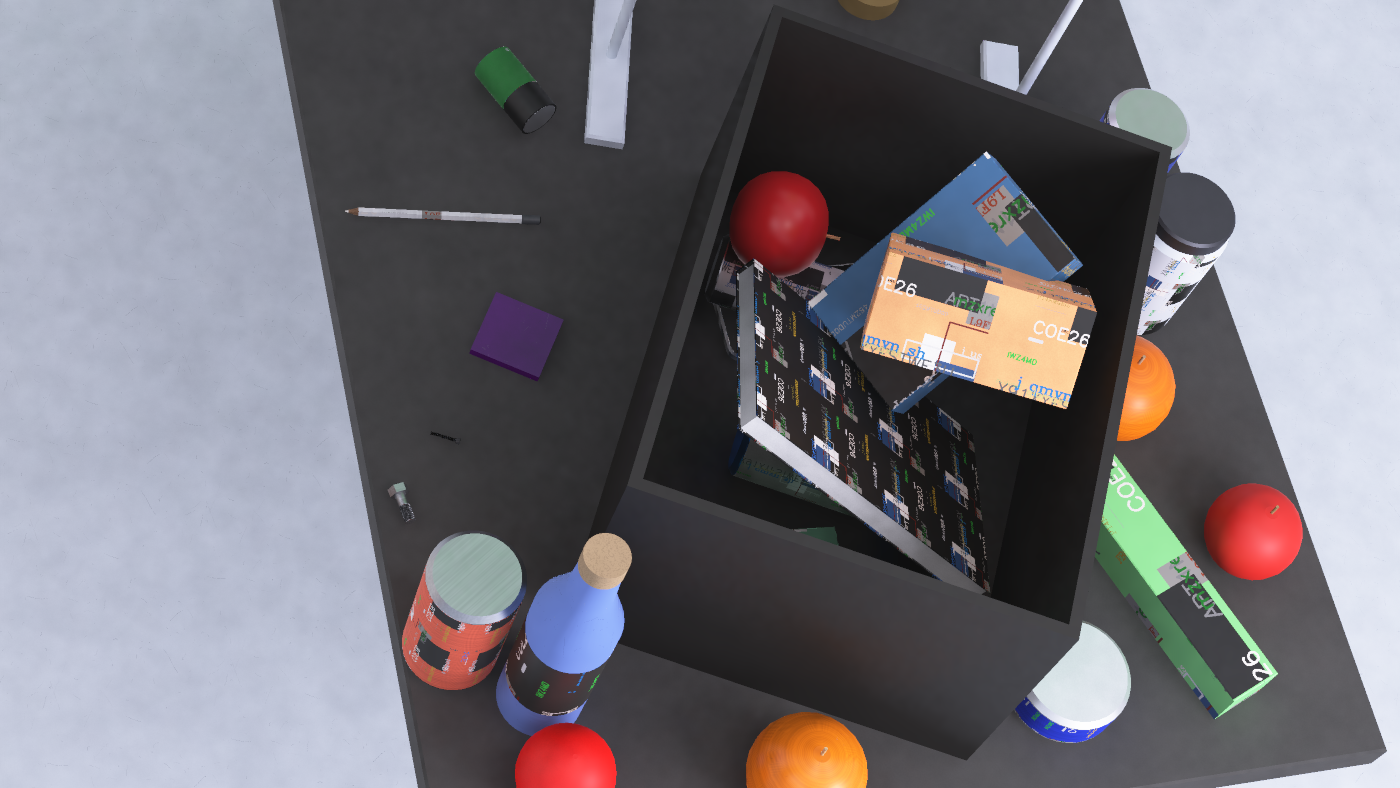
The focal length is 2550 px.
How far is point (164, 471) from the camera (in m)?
2.491
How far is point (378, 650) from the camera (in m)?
2.455
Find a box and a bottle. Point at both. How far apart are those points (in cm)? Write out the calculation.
Box: at (1177, 600), depth ≈ 184.5 cm
Bottle: at (566, 639), depth ≈ 159.2 cm
Difference across the image ≈ 42.9 cm
Depth difference = 184.5 - 159.2 = 25.3 cm
Straight-line distance = √(difference across the image² + depth difference²) = √(42.9² + 25.3²) = 49.8 cm
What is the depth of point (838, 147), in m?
1.886
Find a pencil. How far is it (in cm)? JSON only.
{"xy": [446, 215], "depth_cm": 189.0}
